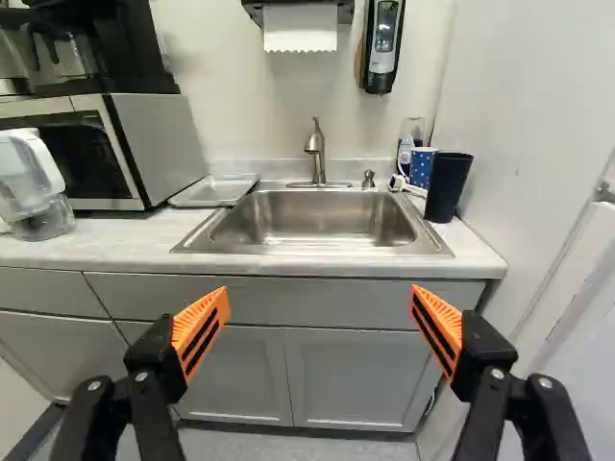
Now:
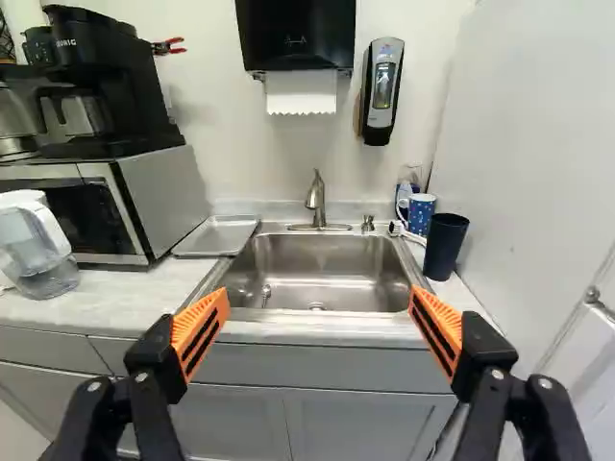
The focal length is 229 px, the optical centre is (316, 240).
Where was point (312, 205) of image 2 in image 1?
[312, 148]
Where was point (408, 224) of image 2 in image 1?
[410, 178]
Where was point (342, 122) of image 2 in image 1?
[343, 74]
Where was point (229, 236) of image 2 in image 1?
[226, 189]
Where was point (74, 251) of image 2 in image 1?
[69, 194]
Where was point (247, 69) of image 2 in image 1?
[244, 4]
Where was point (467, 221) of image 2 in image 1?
[471, 156]
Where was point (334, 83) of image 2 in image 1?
[335, 19]
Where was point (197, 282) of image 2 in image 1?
[194, 227]
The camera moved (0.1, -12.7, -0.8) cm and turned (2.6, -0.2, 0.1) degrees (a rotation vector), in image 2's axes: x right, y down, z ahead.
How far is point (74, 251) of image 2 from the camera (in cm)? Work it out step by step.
Same point in image 1: (69, 194)
Lens distortion: too large to triangulate
Depth by eye ≈ 66.5 cm
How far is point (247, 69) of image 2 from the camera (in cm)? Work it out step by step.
Same point in image 1: (244, 4)
Lens distortion: too large to triangulate
Depth by eye ≈ 61.0 cm
